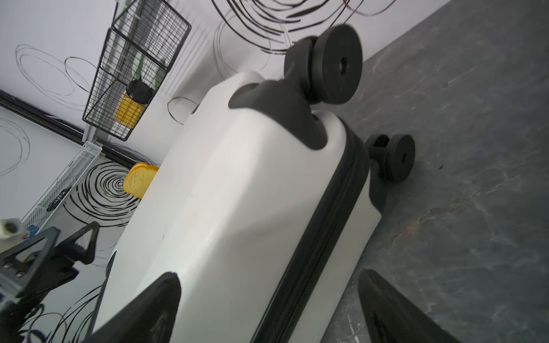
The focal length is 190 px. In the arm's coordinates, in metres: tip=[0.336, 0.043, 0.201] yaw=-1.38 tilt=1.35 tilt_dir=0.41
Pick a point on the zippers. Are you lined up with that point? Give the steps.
Zippers: at (323, 214)
Spot straight below the gripper: (401, 332)
Offset right in the image: about 0.008 m (measured parallel to the ground, though from here the point appears left of the landing spot)
Offset up in the image: about 0.061 m
Image right, in the arm's axes = (cos(yaw), sin(yaw)) = (cos(-1.38), sin(-1.38)) = (0.190, -0.982)
Image up, in the arm's axes = (-sin(yaw), cos(yaw)) = (0.982, 0.190)
Move = offset right * image right + offset up * image up = 0.008 * (0.190, -0.982) + 0.061 * (0.982, 0.190) = (0.061, 0.004) m
New position = tip + move = (0.336, 0.043) + (0.061, 0.004) = (0.397, 0.047) m
Length of the move = sqrt(0.061^2 + 0.004^2) = 0.061 m
Lined up (within 0.02 m)? 0.061 >= 0.02, so no
